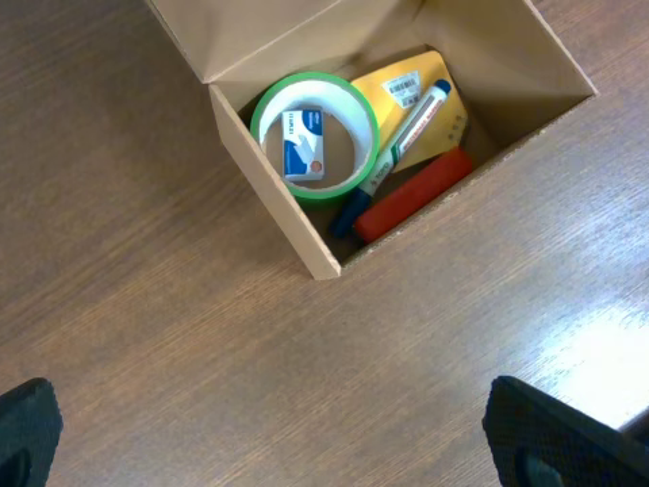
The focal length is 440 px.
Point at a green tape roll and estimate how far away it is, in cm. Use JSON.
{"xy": [314, 88], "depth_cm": 31.4}
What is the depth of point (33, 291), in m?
0.334
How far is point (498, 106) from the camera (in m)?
0.329
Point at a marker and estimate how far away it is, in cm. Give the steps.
Position in the image: (417, 122)
Opposite edges: (333, 235), (446, 81)
Size in the image = √((446 - 333)² + (235 - 81)²) = 191 px
Real size ≈ 14.9 cm
Depth = focal length × real size / size in the image = 440 × 14.9 / 191 = 34.3 cm
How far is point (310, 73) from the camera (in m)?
0.302
